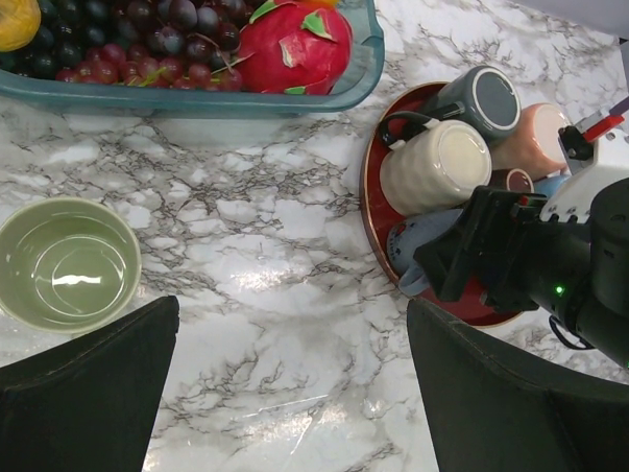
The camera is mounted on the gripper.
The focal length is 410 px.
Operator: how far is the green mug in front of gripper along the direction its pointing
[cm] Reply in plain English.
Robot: The green mug: 12 centimetres.
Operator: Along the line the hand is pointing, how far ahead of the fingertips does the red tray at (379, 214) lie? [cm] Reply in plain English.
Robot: That'd be 25 centimetres.
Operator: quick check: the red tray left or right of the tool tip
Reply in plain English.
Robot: Right, I think.
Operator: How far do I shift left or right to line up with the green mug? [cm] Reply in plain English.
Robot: Best guess: 19 centimetres to the left.
